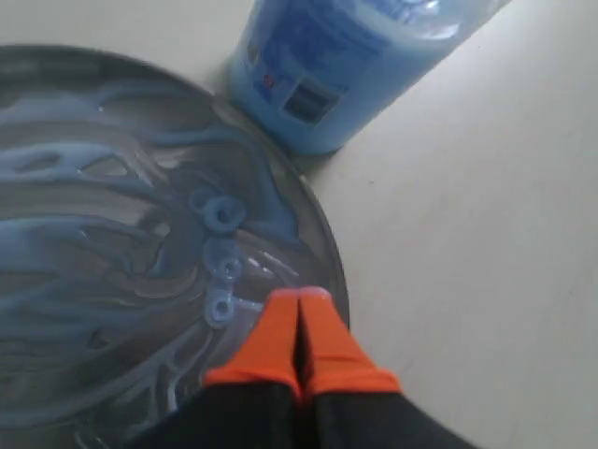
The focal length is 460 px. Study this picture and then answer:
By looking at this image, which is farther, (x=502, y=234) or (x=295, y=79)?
(x=502, y=234)

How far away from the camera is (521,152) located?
33.0 centimetres

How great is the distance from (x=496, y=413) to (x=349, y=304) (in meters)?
0.11

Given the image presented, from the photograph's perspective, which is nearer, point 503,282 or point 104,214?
point 104,214

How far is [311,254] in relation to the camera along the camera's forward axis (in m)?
0.25

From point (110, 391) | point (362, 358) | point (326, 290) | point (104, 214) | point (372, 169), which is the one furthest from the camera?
point (372, 169)

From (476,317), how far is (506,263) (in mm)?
45

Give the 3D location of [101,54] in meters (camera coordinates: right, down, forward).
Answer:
(-0.098, -0.074, 0.233)

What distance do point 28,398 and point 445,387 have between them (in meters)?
0.20

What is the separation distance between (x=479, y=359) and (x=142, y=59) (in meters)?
0.26

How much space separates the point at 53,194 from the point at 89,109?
46mm

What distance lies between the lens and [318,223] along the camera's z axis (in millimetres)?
252

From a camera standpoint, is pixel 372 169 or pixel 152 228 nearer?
pixel 152 228

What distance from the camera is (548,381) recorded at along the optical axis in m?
0.28

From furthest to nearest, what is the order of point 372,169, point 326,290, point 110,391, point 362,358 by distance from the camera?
point 372,169, point 326,290, point 110,391, point 362,358

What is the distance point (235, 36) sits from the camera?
0.28 m

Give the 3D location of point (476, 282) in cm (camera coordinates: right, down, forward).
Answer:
(11.0, 4.9, 28.5)

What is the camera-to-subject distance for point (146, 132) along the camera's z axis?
23.8 centimetres

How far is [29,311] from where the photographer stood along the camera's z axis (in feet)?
0.65

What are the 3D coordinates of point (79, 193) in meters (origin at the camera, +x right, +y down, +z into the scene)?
(-0.102, -0.005, 0.218)

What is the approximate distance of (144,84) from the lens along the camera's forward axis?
0.24 meters

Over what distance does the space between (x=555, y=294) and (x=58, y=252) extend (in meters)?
0.29

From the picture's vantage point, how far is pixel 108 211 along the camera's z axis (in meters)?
0.22
